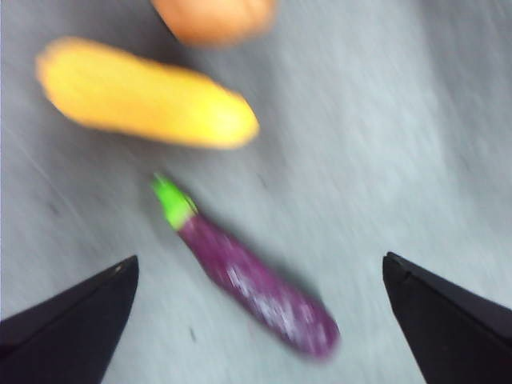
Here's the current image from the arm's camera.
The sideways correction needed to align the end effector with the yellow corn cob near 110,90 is 92 mm left.
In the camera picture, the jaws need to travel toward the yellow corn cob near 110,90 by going up.
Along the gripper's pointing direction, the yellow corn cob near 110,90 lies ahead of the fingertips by 115 mm.
